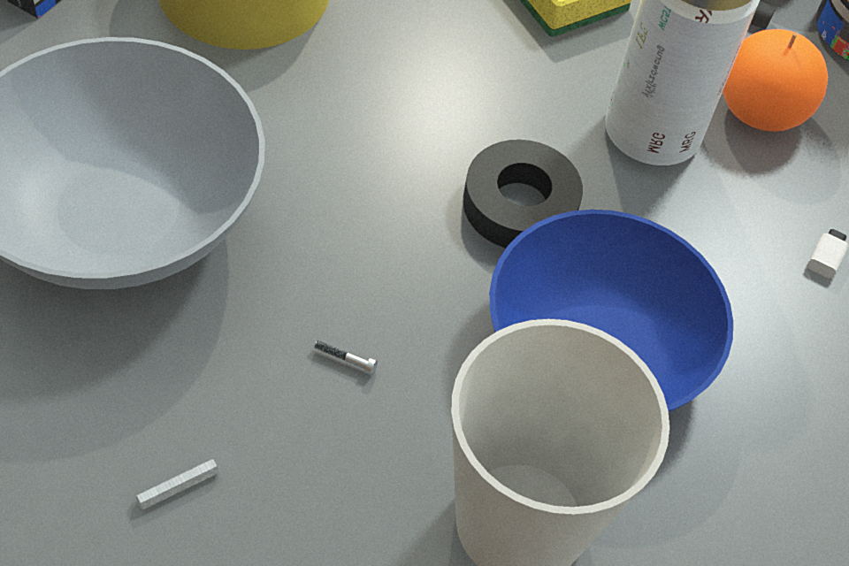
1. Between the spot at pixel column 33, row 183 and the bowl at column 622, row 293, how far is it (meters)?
0.335 m
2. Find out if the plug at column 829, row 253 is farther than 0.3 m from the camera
yes
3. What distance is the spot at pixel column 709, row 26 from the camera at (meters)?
0.645 m
